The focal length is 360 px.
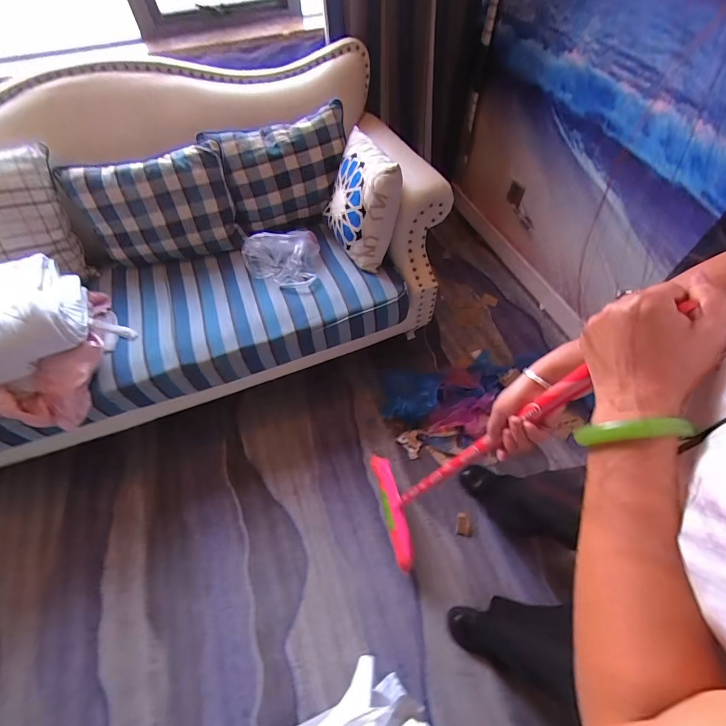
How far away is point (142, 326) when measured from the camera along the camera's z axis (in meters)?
1.126

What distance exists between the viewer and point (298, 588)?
3.569 feet

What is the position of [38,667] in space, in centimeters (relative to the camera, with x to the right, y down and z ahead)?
(-88.4, 83.1, 97.5)

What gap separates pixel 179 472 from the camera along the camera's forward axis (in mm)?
1206

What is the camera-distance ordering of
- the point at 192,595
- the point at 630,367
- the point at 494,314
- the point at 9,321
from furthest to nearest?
the point at 494,314 → the point at 192,595 → the point at 9,321 → the point at 630,367

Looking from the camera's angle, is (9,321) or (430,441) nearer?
(9,321)

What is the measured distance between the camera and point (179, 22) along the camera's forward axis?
3.751 feet

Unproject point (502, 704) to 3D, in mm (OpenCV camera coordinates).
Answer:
(355, 869, 914)

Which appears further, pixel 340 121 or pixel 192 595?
pixel 340 121

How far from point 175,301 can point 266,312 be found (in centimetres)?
31.7

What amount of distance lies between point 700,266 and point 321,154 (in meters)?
1.141

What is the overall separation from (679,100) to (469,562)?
1368mm

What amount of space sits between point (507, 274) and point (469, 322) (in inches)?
13.25

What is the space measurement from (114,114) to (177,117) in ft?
0.605

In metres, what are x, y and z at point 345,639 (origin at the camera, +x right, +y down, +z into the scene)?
(-0.049, 0.773, 1.002)

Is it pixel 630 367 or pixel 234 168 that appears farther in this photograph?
pixel 234 168

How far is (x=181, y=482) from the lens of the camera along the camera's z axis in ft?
3.928

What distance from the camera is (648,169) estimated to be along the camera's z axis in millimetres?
1097

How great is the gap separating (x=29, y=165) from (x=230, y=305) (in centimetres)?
63.7

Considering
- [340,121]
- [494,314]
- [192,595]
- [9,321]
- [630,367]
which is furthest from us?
[494,314]

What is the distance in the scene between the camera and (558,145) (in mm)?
1317

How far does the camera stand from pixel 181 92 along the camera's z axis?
3.715 feet

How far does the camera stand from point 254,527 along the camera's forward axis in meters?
1.179
